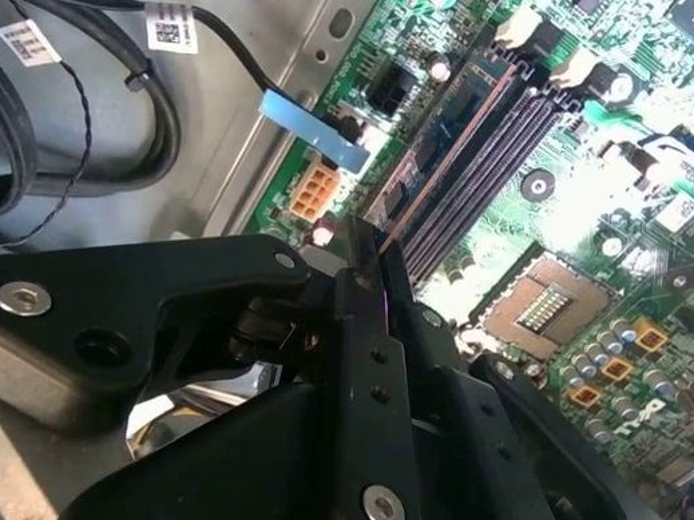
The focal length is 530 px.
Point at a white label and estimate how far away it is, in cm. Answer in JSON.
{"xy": [170, 26], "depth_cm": 14.6}
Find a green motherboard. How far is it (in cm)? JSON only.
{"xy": [619, 274], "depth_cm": 20.3}
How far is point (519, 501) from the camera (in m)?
0.071
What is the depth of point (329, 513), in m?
0.060
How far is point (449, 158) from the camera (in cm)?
17.2
